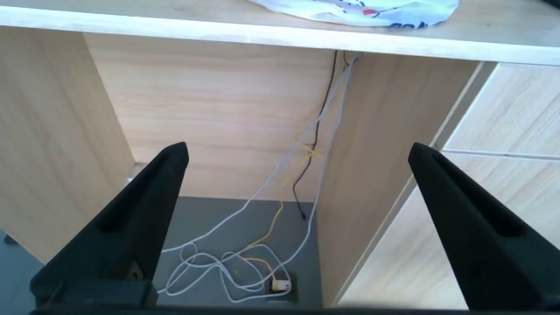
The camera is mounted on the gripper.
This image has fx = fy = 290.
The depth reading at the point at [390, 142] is 21 in.
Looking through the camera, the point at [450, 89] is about 14 in away.
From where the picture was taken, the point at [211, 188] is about 49 in away.
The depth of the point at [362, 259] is 25 in.
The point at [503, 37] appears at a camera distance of 12 in.
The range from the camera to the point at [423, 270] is 26 in.
